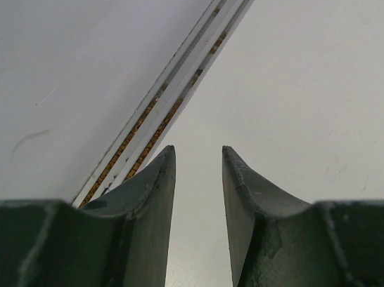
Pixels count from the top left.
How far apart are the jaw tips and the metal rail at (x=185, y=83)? 25.2 cm
